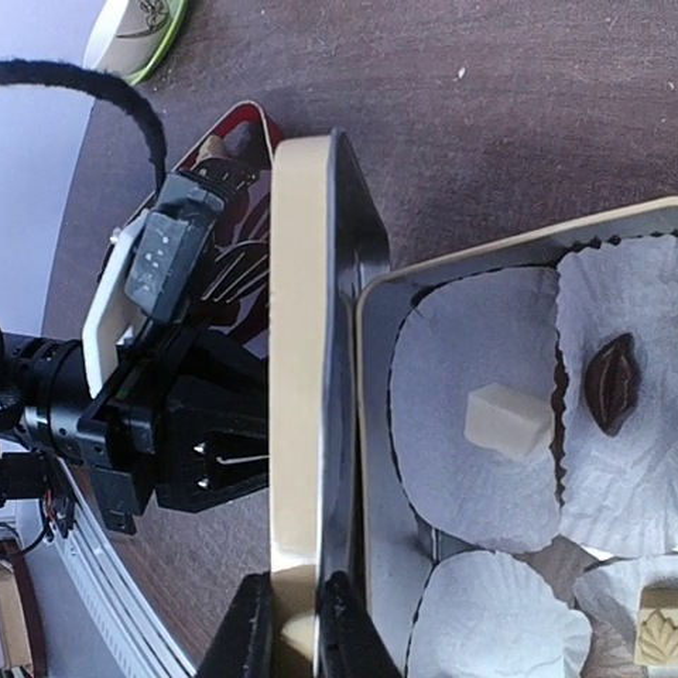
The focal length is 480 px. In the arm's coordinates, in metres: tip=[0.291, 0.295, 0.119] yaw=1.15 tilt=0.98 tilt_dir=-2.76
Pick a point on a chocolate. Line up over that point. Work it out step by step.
Chocolate: at (613, 373)
Going straight down, the gripper lands at: (481, 522)
Gap right in the image ≈ 0.050 m
Gap up in the image ≈ 0.047 m
Image right, in the arm's axes = (cos(yaw), sin(yaw)) = (cos(1.15), sin(1.15)) = (0.408, 0.913)
Image up, in the arm's axes = (-sin(yaw), cos(yaw)) = (-0.913, 0.408)
Move = gap right * image right + gap up * image up = 0.050 * (0.408, 0.913) + 0.047 * (-0.913, 0.408) = (-0.023, 0.065) m
New position = tip + move = (0.291, 0.295) + (-0.023, 0.065) = (0.268, 0.360) m
Length of the move = sqrt((-0.023)^2 + 0.065^2) = 0.069 m
Already lined up (within 0.02 m)? 0.069 >= 0.02, so no
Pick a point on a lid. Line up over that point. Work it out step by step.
Lid: at (328, 236)
Going straight down, the gripper lands at: (481, 522)
Gap right in the image ≈ 0.022 m, ignoring height (the point only appears left of the landing spot because of the viewpoint)
Gap up in the image ≈ 0.068 m
Image right, in the arm's axes = (cos(yaw), sin(yaw)) = (cos(1.15), sin(1.15)) = (0.408, 0.913)
Image up, in the arm's axes = (-sin(yaw), cos(yaw)) = (-0.913, 0.408)
Move = gap right * image right + gap up * image up = 0.022 * (0.408, 0.913) + 0.068 * (-0.913, 0.408) = (-0.053, 0.048) m
New position = tip + move = (0.291, 0.295) + (-0.053, 0.048) = (0.238, 0.343) m
Length of the move = sqrt((-0.053)^2 + 0.048^2) = 0.072 m
Already lined up (within 0.02 m)? 0.072 >= 0.02, so no
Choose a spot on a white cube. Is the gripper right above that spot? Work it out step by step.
White cube: at (510, 423)
Going straight down, the gripper lands at: (481, 522)
Gap right in the image ≈ 0.014 m
Gap up in the image ≈ 0.035 m
Image right, in the arm's axes = (cos(yaw), sin(yaw)) = (cos(1.15), sin(1.15)) = (0.408, 0.913)
Image up, in the arm's axes = (-sin(yaw), cos(yaw)) = (-0.913, 0.408)
Move = gap right * image right + gap up * image up = 0.014 * (0.408, 0.913) + 0.035 * (-0.913, 0.408) = (-0.026, 0.027) m
New position = tip + move = (0.291, 0.295) + (-0.026, 0.027) = (0.265, 0.322) m
Length of the move = sqrt((-0.026)^2 + 0.027^2) = 0.037 m
Lined up (within 0.02 m)? 0.037 >= 0.02, so no
